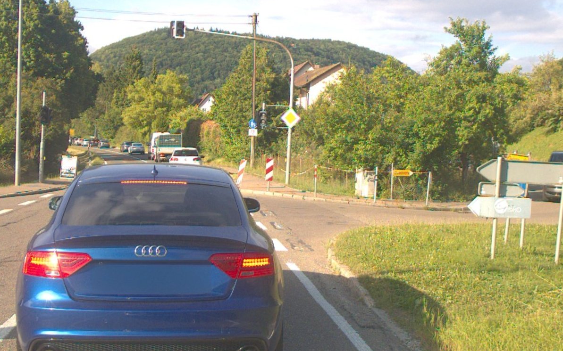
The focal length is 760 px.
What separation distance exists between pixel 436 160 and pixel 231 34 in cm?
958

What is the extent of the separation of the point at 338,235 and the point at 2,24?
59541 mm

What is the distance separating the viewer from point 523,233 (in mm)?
16471

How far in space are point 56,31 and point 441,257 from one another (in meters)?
63.4

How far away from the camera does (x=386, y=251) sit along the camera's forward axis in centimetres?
1137

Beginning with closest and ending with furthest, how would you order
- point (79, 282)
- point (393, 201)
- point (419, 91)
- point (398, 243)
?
point (79, 282) → point (398, 243) → point (393, 201) → point (419, 91)

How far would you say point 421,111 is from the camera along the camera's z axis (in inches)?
1080

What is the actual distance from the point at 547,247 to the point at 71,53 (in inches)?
2415

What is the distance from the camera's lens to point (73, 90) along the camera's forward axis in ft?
229

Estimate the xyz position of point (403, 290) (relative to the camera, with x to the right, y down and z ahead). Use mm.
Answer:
(1306, 1175, 8361)

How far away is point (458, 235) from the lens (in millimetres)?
14586

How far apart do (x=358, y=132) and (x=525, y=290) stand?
19.3 meters

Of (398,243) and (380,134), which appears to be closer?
(398,243)

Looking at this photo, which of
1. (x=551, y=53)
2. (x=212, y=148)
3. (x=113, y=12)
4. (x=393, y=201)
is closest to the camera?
(x=393, y=201)

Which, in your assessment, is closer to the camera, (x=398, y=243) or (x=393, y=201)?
(x=398, y=243)

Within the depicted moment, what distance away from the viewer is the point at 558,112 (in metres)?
69.9

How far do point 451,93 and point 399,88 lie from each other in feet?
7.47

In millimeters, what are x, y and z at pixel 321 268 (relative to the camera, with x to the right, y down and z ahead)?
(518, 1175, 10215)

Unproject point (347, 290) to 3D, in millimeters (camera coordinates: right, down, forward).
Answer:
(734, 1233, 8688)

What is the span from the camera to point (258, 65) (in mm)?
53277

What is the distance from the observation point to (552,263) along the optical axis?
1202 cm

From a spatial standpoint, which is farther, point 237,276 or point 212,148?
point 212,148

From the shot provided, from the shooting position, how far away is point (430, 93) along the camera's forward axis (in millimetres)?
28286
